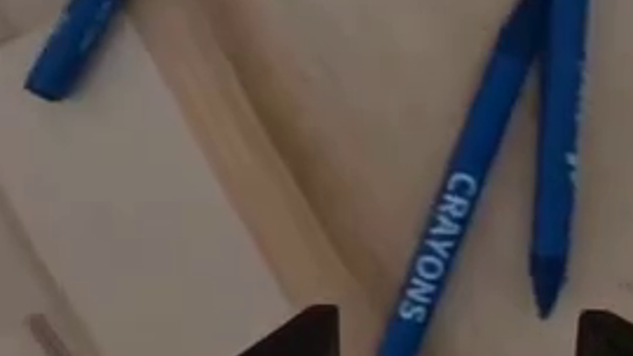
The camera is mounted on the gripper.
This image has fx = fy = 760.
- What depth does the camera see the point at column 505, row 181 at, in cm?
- That's 15.0 centimeters.
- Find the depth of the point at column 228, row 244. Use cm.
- I'd say 16.0 centimeters.
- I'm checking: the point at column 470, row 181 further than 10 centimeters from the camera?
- yep
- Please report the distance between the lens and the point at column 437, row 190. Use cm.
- Looks like 15.2 centimeters.
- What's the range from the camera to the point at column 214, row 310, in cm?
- 16.3 centimeters.
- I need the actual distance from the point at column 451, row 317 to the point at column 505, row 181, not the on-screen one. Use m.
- Close to 0.031 meters.
